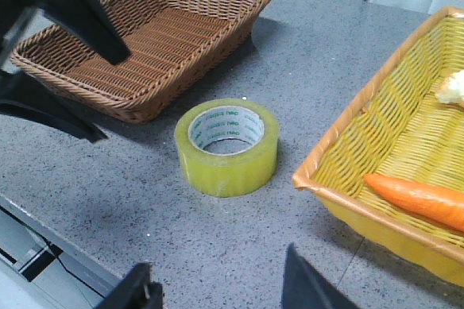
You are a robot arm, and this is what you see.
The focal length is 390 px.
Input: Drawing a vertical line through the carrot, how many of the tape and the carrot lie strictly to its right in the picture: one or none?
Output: none
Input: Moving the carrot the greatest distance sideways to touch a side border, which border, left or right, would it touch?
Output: left
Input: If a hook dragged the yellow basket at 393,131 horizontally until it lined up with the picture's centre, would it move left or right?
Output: left
